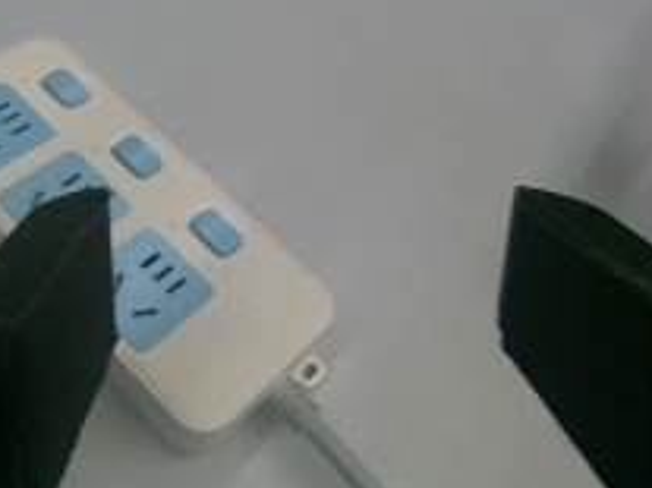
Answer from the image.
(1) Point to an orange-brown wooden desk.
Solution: Not in view
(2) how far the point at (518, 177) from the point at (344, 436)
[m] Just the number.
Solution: 0.159
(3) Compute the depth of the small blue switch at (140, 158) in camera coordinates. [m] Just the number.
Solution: 0.243
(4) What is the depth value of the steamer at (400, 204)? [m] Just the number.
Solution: Not in view
